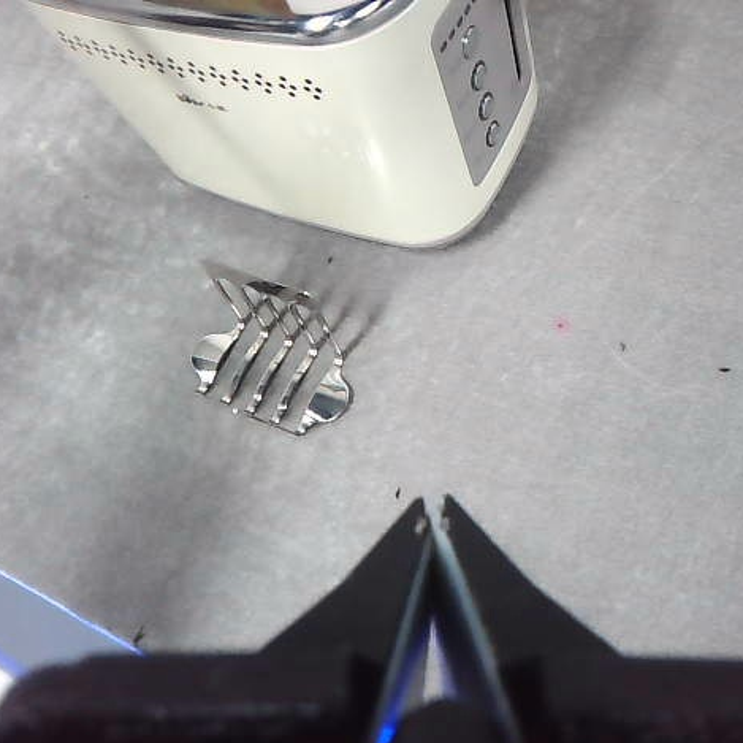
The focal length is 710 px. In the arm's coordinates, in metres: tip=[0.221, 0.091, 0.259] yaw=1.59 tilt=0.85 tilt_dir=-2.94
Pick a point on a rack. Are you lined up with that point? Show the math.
Rack: at (271, 357)
Where the gripper would land if lowered straight down: (534, 670)
Error right in the image ≈ -0.152 m
Error up in the image ≈ 0.181 m
Image right, in the arm's axes = (cos(yaw), sin(yaw)) = (cos(1.59), sin(1.59)) = (-0.019, 1.000)
Image up, in the arm's axes = (-sin(yaw), cos(yaw)) = (-1.000, -0.019)
Move = error right × image right + error up × image up = -0.152 × (-0.019, 1.000) + 0.181 × (-1.000, -0.019) = (-0.178, -0.155) m
Goal = tip + move = (0.221, 0.091) + (-0.178, -0.155) = (0.043, -0.064) m
Length of the move = √((-0.178)² + (-0.155)²) = 0.236 m
Lined up (within 0.02 m)? 0.236 ≥ 0.02, so no
